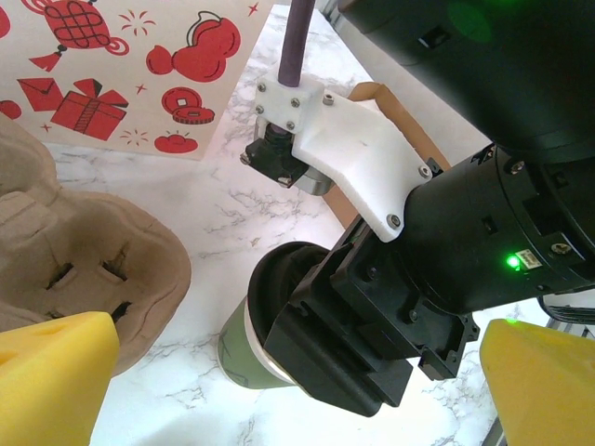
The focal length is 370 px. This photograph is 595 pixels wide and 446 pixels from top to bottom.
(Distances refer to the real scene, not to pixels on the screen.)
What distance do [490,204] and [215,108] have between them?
283 millimetres

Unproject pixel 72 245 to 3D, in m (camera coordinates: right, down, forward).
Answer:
(-0.153, 0.017, 0.246)

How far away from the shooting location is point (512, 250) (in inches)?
4.42

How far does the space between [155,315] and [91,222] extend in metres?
0.083

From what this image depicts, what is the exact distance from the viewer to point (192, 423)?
0.892ft

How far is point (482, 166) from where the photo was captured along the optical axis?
0.121 metres

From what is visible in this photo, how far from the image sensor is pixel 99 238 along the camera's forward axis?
0.835ft

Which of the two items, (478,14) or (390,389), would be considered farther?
(390,389)

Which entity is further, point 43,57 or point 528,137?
point 43,57

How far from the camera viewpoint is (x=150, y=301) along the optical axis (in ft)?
0.753

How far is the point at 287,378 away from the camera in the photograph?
0.217 m

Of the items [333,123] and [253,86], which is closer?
[333,123]

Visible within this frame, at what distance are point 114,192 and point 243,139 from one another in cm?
16.8

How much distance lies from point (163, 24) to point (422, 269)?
9.70 inches

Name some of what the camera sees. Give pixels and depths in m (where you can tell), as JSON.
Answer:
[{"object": "carrier", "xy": [84, 260], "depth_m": 0.256}, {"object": "coffee", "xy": [244, 348]}]

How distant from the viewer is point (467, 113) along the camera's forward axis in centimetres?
8.4

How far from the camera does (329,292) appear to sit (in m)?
0.140

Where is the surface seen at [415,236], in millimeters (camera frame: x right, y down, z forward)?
(45, 6, 139)
